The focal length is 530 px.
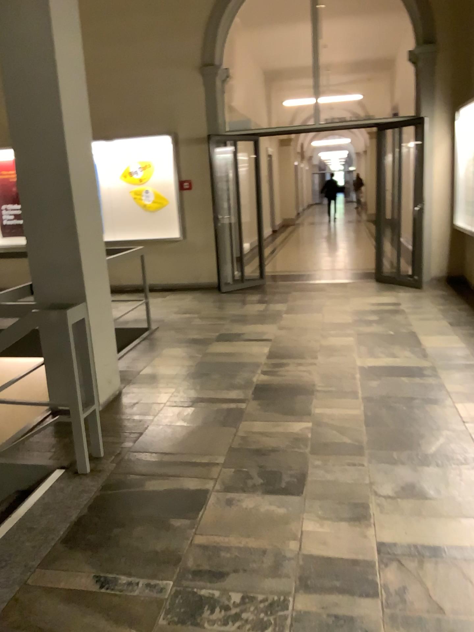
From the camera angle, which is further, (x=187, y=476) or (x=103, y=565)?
(x=187, y=476)

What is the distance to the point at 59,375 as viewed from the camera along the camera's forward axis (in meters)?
2.77

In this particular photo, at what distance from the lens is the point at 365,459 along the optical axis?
281 centimetres

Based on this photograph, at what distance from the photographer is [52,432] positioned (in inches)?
129

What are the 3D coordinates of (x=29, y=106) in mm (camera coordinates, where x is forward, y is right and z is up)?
(3238, -1263, 1261)

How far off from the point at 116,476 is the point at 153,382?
1.41 metres

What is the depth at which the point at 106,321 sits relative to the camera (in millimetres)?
3826

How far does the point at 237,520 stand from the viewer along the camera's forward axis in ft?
7.73

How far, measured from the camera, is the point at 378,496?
2475 millimetres

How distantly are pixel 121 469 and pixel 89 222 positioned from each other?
1.70 meters

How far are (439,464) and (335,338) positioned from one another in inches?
89.9

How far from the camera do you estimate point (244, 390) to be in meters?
3.86

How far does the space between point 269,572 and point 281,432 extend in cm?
119

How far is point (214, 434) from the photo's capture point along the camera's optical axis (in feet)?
10.5

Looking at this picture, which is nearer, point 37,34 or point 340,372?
point 37,34

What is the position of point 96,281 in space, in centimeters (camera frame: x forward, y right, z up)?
(374, -99, 23)

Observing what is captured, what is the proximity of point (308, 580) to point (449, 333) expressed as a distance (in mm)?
3442

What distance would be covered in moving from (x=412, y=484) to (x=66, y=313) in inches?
74.8

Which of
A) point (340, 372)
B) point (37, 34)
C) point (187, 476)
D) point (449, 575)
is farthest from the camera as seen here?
point (340, 372)

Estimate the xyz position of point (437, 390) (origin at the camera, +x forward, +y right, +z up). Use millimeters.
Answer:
(3668, 1366, -521)

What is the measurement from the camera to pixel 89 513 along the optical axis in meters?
2.48

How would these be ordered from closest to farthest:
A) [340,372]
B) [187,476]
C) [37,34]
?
1. [187,476]
2. [37,34]
3. [340,372]
